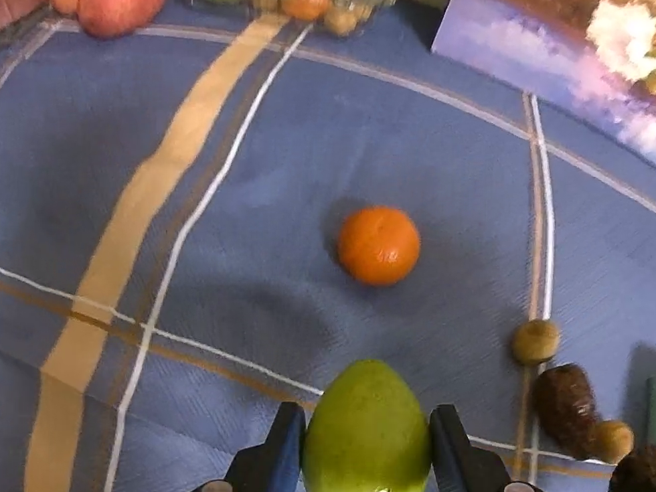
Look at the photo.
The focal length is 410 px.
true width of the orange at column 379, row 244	4.0 centimetres
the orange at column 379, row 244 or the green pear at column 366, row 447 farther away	the orange
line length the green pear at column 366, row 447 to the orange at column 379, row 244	10.3 centimetres
